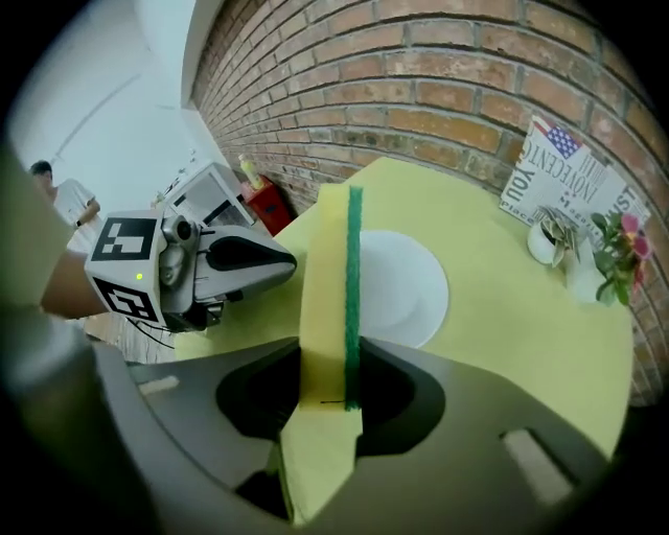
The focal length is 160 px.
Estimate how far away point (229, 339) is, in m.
0.18
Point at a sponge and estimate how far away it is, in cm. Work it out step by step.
Location: (330, 291)
Endpoints: (303, 296), (359, 297)
Size in the image = sqrt((359 - 303)^2 + (297 - 296)^2) = 56 px
True size ≈ 3.5 cm
Distance = focal length * true size / size in the image = 160 * 3.5 / 56 = 10.0 cm
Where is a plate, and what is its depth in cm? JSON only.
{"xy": [402, 279], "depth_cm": 17.4}
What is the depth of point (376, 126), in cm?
30.5
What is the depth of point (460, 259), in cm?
17.4
